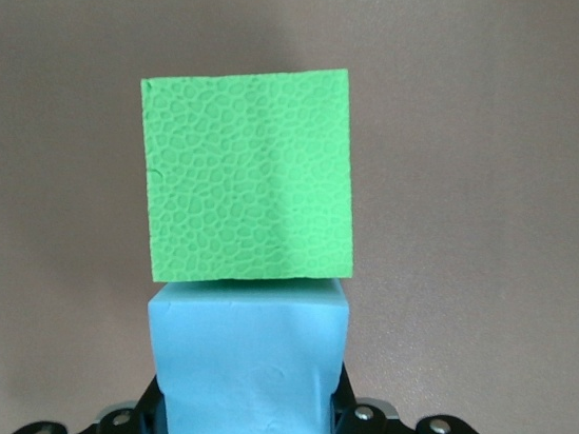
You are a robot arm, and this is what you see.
> Need depth of the light blue block at (248,379) from the camera. Don't guess: give missing if it isn't shown.
~11.8 cm.
> Tell me if point (82,419) is beyond 7.5 cm from the camera.
Yes.
